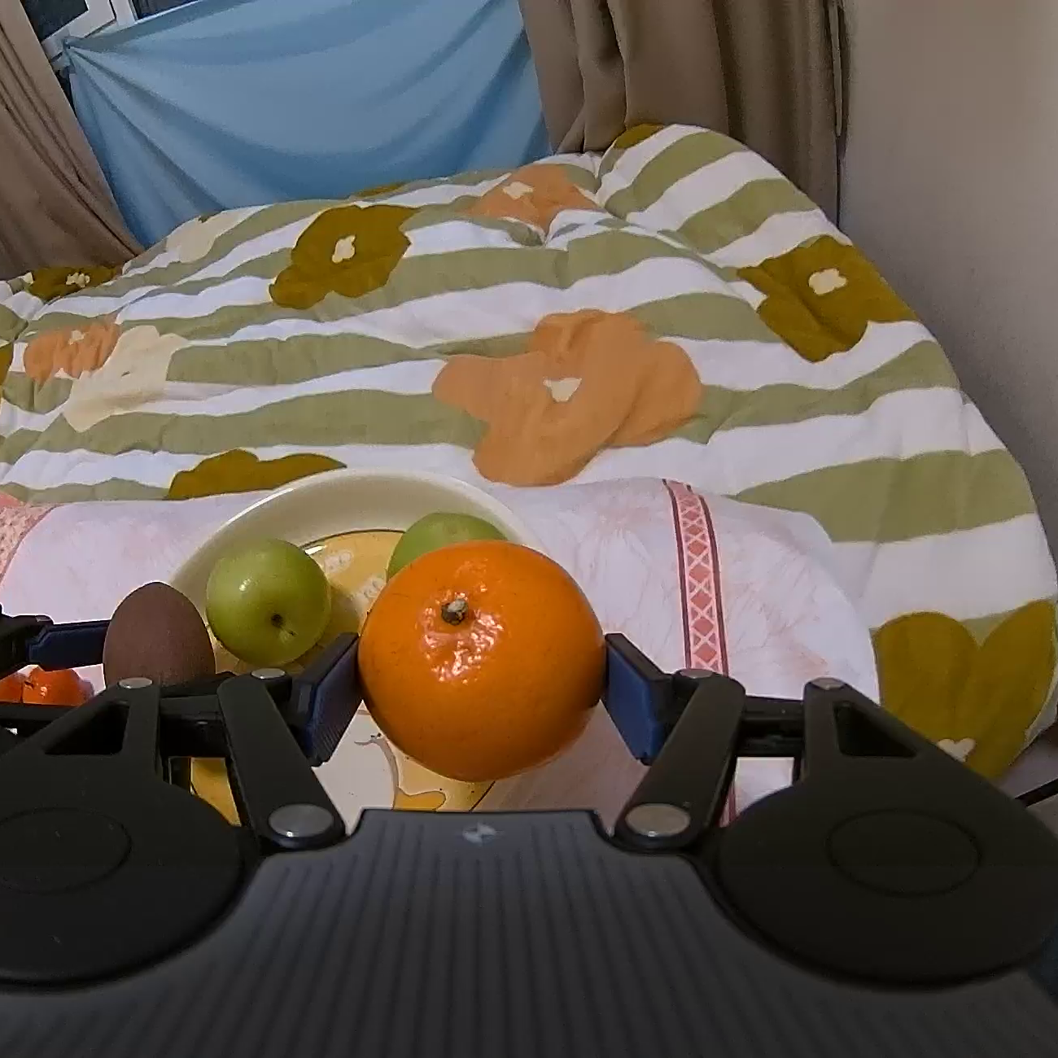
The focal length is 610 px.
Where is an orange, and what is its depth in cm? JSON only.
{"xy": [481, 660], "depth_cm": 11.2}
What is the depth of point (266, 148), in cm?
121.9
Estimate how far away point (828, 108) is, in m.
0.850
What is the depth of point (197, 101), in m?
1.115
